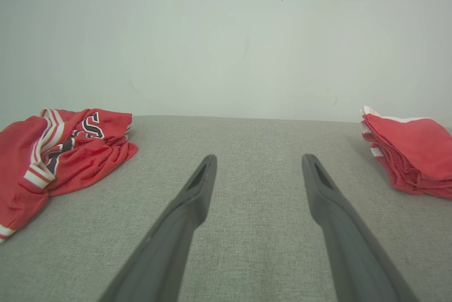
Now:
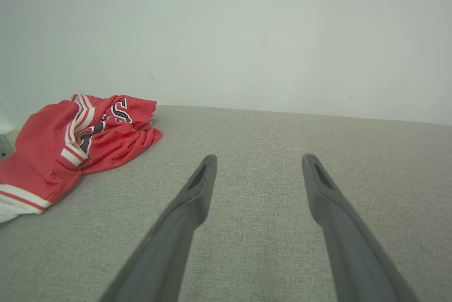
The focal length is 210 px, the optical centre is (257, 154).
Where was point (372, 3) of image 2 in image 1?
[352, 7]
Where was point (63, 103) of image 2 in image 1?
[31, 119]
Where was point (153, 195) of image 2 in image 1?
[124, 217]
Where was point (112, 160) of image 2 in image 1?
[82, 180]
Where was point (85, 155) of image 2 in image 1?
[52, 176]
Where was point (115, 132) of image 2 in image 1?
[85, 150]
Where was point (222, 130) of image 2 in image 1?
[202, 141]
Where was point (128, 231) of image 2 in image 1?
[95, 259]
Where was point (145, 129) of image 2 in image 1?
[119, 144]
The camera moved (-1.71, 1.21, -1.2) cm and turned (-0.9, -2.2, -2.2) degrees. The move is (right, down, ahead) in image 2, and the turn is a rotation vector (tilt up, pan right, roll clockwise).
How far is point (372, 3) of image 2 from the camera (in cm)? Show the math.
Match in image 1: (352, 7)
Lens distortion: too large to triangulate
Depth by eye ≈ 50.5 cm
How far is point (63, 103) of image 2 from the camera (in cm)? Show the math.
Match in image 1: (31, 119)
Lens distortion: too large to triangulate
Depth by eye ≈ 31.7 cm
